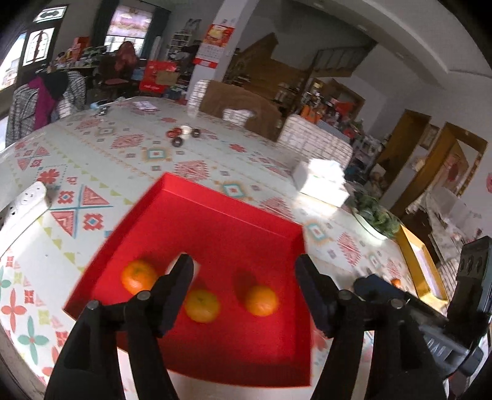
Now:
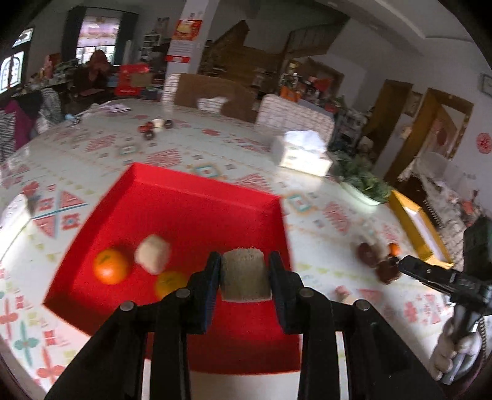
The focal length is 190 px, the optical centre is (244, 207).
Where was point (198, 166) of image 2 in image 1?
[225, 182]
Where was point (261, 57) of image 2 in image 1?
[286, 72]
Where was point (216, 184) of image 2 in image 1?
[244, 206]
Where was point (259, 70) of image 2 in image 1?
[283, 84]
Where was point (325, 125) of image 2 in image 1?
[344, 152]
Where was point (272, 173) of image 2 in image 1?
[294, 199]
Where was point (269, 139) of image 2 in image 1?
[291, 162]
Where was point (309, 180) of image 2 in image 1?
[326, 210]
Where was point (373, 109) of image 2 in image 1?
[389, 137]
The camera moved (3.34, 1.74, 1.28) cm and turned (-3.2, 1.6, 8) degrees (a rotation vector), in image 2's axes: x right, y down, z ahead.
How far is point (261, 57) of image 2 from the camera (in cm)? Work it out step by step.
Match in image 1: (286, 72)
Lens distortion: too large to triangulate
Estimated depth ≈ 292.6 cm
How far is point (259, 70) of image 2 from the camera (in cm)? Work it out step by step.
Match in image 1: (283, 84)
Lens distortion: too large to triangulate
Estimated depth ≈ 298.3 cm
